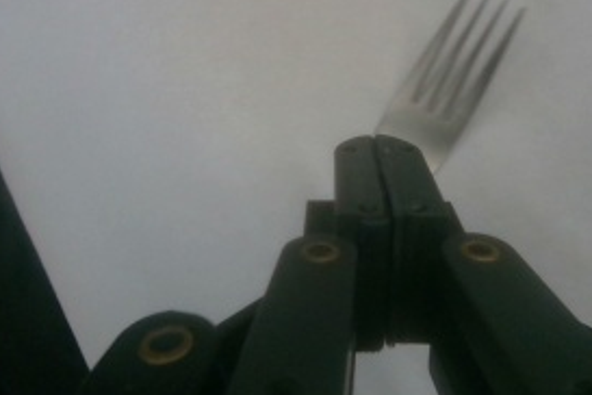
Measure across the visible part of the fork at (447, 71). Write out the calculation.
True span ≈ 2.4 cm
Edge pixels: (421, 55), (482, 93)
Span in the image = √((482 − 421)² + (93 − 55)²) = 72 px
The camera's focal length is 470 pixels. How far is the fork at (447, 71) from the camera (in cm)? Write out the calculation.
Depth = focal length × true span ÷ span in the image = 470 × 2.4 ÷ 72 = 15.7 cm
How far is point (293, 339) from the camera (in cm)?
5.4
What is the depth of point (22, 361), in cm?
15.7
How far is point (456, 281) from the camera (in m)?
0.066
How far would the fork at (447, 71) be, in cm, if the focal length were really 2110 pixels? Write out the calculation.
Depth = focal length × true span ÷ span in the image = 2110 × 2.4 ÷ 72 = 70.3 cm
